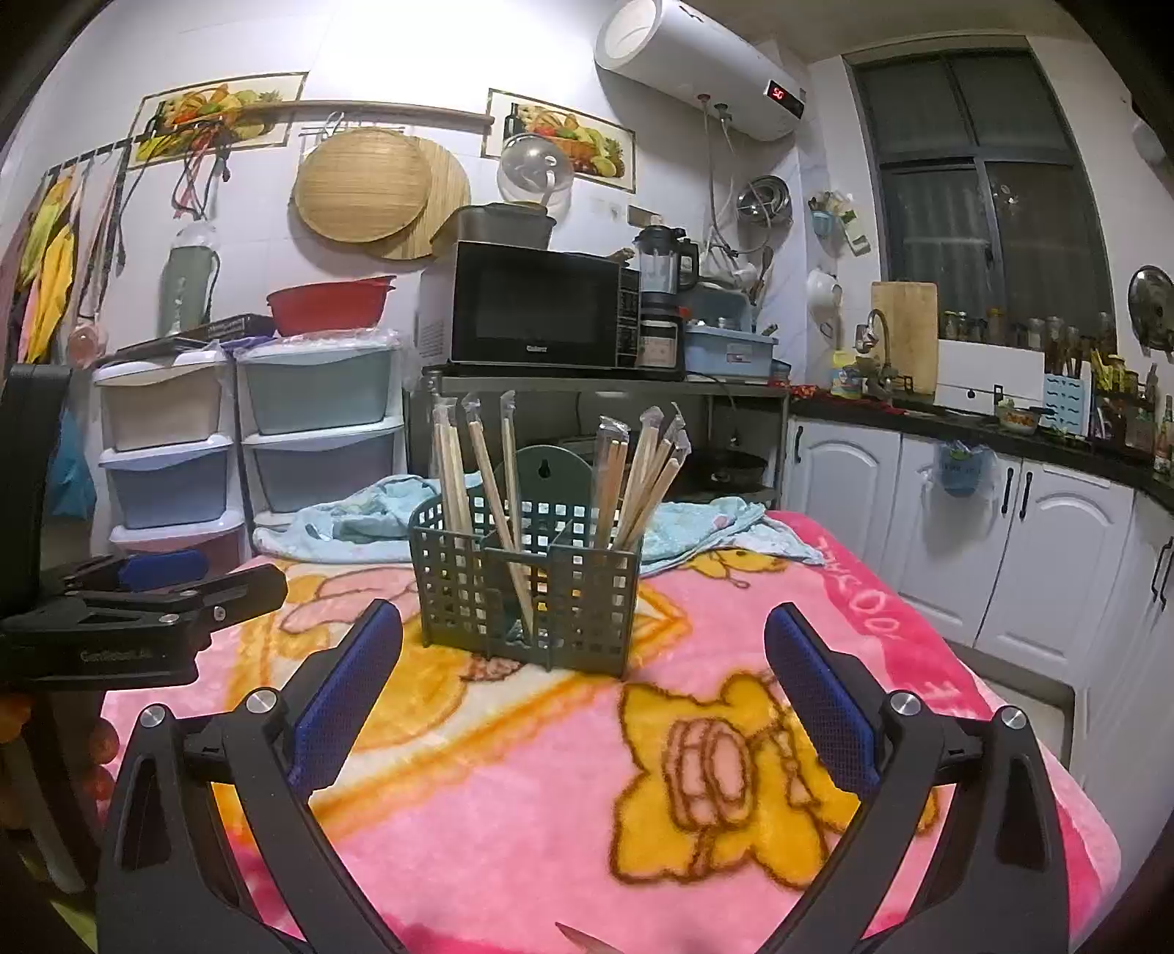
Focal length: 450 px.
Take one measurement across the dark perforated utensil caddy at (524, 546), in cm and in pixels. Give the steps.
Actual size ≈ 17.5 cm
Endpoints: (512, 659), (535, 446)
Size in the image = √((535 - 512)² + (659 - 446)²) = 214 px
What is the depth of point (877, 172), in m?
1.403
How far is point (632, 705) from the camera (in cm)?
28.9
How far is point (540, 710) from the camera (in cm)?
28.3
